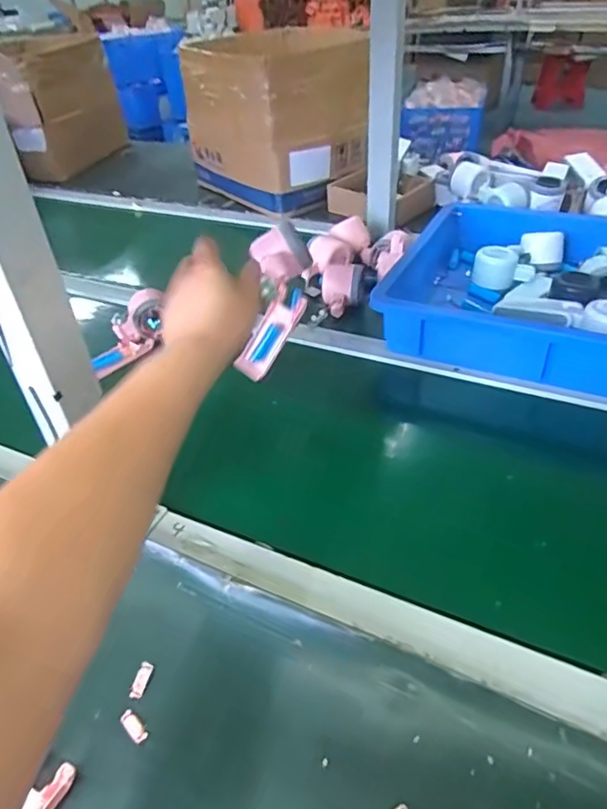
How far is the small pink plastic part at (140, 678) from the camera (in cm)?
39.5
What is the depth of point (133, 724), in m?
0.371
